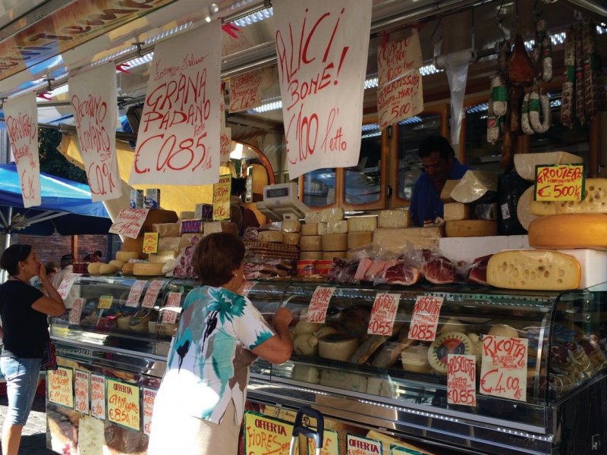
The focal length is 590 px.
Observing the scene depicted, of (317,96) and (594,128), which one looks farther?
(594,128)

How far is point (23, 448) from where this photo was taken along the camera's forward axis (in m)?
4.82

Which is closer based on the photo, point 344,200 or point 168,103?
point 168,103

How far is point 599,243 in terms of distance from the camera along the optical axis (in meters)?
2.23

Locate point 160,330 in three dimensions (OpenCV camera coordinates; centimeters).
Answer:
(-86, 61, 351)

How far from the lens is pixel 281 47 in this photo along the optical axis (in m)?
2.56

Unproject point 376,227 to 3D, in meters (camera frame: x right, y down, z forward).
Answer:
(0.40, 0.00, 3.24)

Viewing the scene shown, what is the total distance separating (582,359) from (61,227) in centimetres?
794

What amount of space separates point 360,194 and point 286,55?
3.19 meters

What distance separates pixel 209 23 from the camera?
3.00 metres

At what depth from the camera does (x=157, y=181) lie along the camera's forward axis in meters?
3.08

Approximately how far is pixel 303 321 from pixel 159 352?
1.10 metres

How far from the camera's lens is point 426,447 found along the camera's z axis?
7.27 feet

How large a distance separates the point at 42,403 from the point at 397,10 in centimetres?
579

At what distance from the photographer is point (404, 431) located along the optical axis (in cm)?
226

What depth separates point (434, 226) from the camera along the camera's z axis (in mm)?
2949

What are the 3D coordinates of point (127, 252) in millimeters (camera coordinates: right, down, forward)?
(-1295, 187, 4327)

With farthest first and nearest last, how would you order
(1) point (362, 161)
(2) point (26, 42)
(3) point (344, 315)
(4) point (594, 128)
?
(1) point (362, 161) > (4) point (594, 128) > (2) point (26, 42) > (3) point (344, 315)

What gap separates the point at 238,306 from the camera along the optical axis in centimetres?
227

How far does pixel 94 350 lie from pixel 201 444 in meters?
1.97

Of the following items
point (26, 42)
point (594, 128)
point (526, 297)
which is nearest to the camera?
point (526, 297)

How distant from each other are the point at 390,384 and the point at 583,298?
0.80 m

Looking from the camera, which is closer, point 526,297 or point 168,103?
point 526,297
